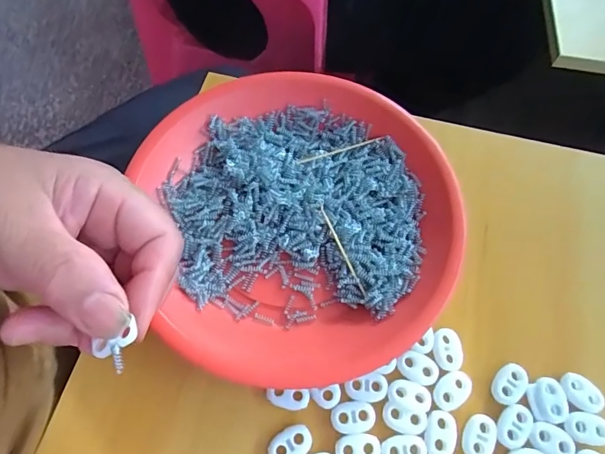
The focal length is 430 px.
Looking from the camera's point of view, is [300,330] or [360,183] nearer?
[300,330]

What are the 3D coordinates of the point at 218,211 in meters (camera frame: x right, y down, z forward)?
(-0.051, -0.009, 0.262)

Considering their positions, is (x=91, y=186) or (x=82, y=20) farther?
(x=82, y=20)

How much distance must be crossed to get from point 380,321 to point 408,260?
0.130 feet

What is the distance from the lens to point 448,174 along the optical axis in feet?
0.836

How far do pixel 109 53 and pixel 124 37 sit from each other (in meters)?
0.057

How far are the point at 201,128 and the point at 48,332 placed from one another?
15.7 cm

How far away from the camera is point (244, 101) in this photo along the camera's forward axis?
28.6 cm

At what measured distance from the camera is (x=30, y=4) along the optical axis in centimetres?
119.2

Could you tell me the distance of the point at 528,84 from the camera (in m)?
0.697

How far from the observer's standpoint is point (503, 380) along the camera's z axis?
23.0 centimetres

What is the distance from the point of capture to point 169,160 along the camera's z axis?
10.76 inches

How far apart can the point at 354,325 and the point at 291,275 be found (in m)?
0.046

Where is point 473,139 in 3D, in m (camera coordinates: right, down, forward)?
(0.125, -0.064, 0.315)

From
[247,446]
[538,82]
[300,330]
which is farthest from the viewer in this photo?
[538,82]

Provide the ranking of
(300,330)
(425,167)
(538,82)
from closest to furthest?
(300,330) < (425,167) < (538,82)

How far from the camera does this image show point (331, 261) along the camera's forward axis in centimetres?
25.3

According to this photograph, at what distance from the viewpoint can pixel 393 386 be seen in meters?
0.227

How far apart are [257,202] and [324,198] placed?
40 millimetres

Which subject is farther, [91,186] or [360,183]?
[360,183]

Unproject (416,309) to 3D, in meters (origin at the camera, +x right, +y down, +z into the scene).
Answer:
(0.060, 0.044, 0.228)

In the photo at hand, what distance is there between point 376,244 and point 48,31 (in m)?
1.229

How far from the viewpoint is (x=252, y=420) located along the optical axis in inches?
8.69
